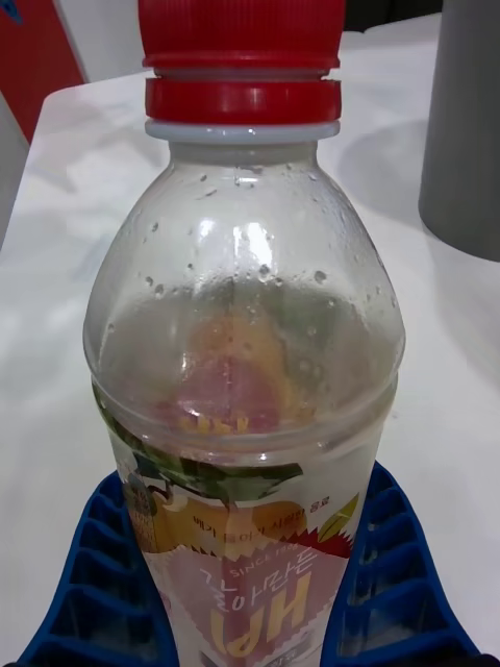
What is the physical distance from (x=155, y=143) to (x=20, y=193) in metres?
0.188

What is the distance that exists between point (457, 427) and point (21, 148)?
0.985 m

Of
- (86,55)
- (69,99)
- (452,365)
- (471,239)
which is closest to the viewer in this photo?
(452,365)

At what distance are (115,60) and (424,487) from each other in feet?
7.711

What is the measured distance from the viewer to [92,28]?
1795 millimetres

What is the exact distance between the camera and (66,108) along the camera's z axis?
2.189 ft

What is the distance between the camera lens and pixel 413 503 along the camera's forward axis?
233 mm

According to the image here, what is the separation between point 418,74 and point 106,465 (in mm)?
668

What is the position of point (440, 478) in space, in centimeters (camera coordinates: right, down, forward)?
(11.5, 8.4, 24.0)

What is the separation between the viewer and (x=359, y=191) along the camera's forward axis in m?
0.430

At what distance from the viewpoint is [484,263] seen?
0.344m

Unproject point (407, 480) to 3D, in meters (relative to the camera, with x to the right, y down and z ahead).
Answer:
(0.096, 0.086, 0.241)

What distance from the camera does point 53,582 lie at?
8.90 inches

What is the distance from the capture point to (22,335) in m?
0.350

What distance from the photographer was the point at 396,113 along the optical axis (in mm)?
526

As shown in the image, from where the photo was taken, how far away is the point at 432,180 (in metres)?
0.350

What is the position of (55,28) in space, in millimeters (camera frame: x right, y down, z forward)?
(-726, -1178, 1547)

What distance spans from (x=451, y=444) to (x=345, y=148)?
1.232 feet

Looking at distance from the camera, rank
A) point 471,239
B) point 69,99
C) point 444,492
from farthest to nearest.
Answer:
1. point 69,99
2. point 471,239
3. point 444,492

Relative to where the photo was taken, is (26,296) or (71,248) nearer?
(26,296)

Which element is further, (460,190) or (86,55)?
(86,55)

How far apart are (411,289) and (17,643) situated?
0.346 meters

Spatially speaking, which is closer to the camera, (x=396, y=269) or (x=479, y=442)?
(x=479, y=442)
